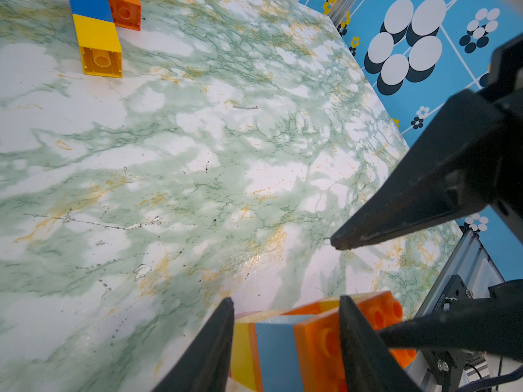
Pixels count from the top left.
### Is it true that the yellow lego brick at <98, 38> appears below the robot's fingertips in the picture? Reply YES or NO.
NO

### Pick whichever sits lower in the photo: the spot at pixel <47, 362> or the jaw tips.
the spot at pixel <47, 362>

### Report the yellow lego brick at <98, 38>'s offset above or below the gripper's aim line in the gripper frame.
110 mm up

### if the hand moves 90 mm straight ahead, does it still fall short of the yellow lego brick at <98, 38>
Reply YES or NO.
YES

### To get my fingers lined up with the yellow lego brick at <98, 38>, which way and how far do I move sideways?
175 mm to the left

